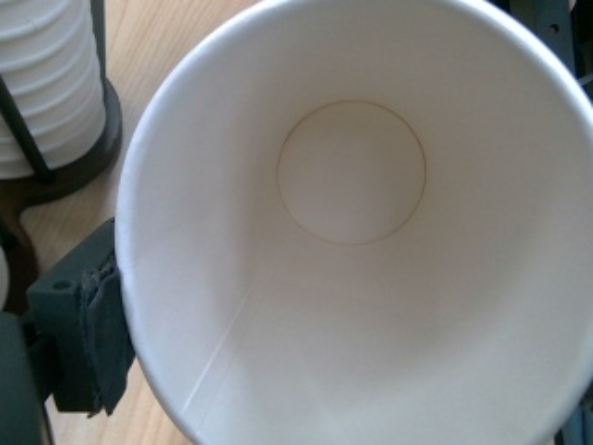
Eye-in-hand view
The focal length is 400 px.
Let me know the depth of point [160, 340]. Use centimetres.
6.9 centimetres
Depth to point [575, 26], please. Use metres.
0.130 metres
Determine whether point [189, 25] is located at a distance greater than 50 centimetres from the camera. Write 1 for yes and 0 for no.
0
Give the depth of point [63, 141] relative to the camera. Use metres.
0.190 metres
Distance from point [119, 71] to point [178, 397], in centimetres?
24.7 centimetres
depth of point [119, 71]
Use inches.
10.1 inches
